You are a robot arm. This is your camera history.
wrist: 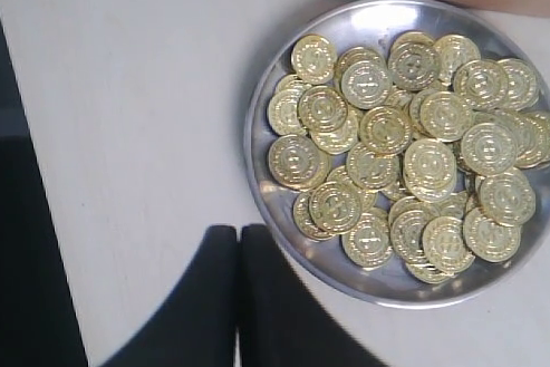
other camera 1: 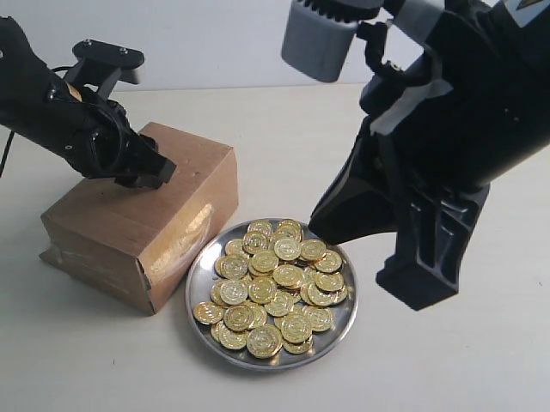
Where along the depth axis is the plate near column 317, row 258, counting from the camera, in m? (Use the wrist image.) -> 0.352
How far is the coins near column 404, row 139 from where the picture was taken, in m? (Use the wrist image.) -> 0.364
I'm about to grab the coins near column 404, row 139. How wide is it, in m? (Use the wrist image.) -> 0.033
